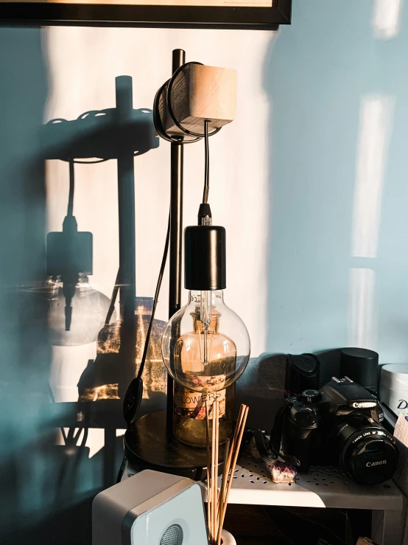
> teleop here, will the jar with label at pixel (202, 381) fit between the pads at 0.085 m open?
Yep
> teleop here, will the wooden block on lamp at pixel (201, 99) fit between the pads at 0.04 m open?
Nope
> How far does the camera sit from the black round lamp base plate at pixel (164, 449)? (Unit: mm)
763 mm
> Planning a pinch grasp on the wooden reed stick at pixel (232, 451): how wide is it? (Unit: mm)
4 mm
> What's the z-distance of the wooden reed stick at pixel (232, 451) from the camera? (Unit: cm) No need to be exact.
68 cm
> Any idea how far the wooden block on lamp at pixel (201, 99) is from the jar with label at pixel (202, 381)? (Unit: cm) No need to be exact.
30 cm
